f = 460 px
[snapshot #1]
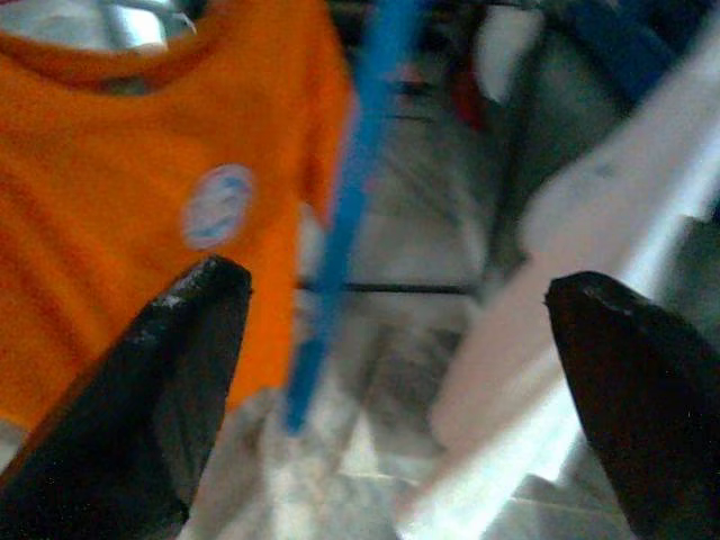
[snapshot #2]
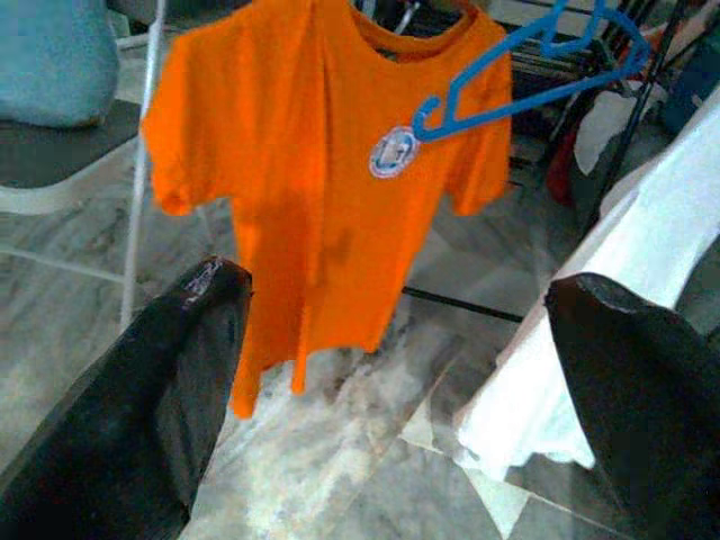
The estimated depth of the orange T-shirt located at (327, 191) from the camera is fifty-two centimetres.
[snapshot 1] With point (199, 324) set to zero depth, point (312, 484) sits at sixty-four centimetres.
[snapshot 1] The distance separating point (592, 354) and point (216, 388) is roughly seven centimetres.
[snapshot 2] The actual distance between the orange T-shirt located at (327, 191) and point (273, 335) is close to twenty-six centimetres.
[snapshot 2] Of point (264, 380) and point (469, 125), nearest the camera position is point (469, 125).
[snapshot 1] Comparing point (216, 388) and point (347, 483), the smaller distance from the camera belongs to point (216, 388).
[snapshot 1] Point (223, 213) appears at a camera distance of thirty-five centimetres.
